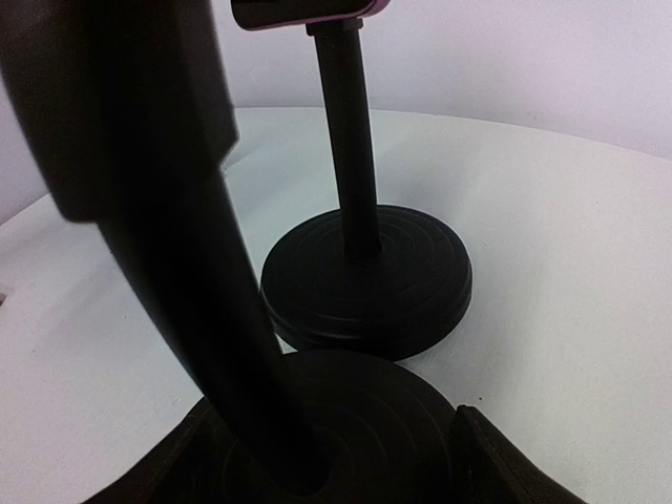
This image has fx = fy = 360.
Now determine: the surface at (351, 45) or the surface at (485, 434), which is farther from the camera?
[A] the surface at (485, 434)
[B] the surface at (351, 45)
[B]
The surface at (233, 25) closer than the surface at (453, 133)?
[A] No
[B] Yes
[A]
The surface at (574, 96) or the surface at (355, 150): which one is farther away from the camera?
[A] the surface at (355, 150)
[B] the surface at (574, 96)
[B]
Could you estimate how far the surface at (251, 179) is from the camera?
[A] 13 inches
[B] 9 inches
[A]
Estimate how far the surface at (233, 25) lies from the surface at (574, 96) in the physical scene.
[A] 14 inches
[B] 21 inches
[C] 33 inches
[D] 9 inches
[B]
